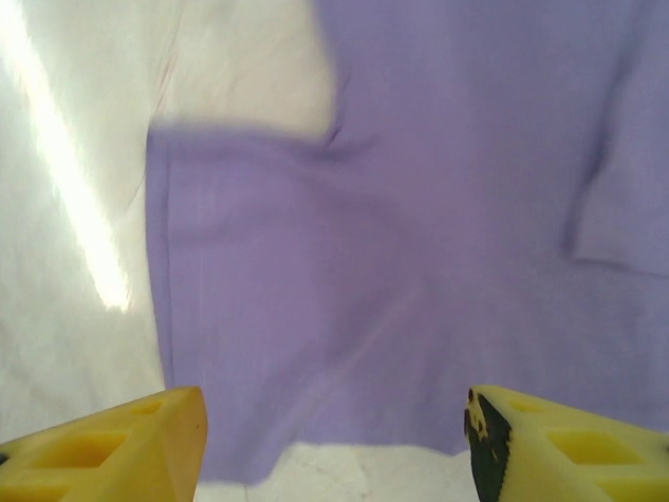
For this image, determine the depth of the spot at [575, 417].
7.4 centimeters
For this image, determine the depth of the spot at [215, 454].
22.0 centimeters
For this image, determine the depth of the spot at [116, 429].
7.1 centimeters
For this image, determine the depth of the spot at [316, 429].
22.8 centimeters
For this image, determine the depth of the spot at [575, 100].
21.9 centimeters
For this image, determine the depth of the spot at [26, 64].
17.5 centimeters
